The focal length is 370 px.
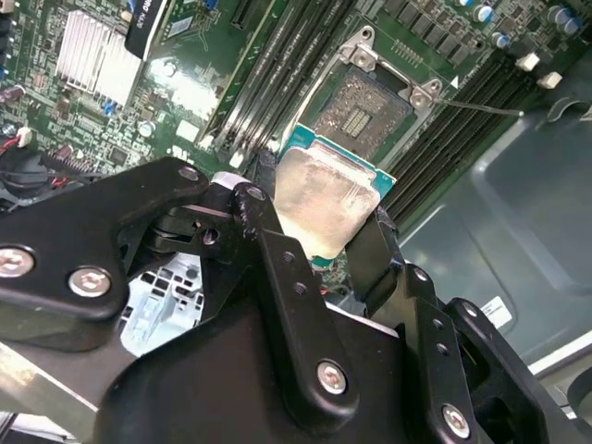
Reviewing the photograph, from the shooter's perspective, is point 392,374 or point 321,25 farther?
point 321,25

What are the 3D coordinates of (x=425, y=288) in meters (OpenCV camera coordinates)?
(0.041, 0.021, 0.114)

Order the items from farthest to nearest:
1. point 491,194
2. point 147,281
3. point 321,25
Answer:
point 147,281 > point 491,194 > point 321,25

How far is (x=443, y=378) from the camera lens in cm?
7.5

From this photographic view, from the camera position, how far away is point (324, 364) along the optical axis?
0.06 meters

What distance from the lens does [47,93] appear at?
241mm

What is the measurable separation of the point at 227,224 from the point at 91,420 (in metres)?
0.06

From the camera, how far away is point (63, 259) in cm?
6.1

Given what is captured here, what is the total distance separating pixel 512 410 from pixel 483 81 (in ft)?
0.68

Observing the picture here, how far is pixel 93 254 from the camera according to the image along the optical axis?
0.07 m

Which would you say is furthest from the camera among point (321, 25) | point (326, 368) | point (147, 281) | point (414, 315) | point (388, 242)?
point (147, 281)

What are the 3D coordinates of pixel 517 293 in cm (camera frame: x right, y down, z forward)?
(11.8, 3.9, 19.2)

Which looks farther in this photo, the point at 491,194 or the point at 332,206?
the point at 491,194

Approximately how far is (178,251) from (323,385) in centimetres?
5.8

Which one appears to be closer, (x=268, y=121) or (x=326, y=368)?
(x=326, y=368)

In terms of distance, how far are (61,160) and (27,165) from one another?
27 millimetres

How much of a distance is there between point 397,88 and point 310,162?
0.428 feet

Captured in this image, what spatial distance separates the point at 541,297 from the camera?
0.18 metres

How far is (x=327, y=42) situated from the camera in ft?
0.72

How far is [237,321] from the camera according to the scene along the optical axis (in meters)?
0.07

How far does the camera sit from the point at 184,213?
0.323 feet

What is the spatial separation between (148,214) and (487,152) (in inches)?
9.81

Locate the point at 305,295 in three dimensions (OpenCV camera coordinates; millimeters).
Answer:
(2, 16, 77)
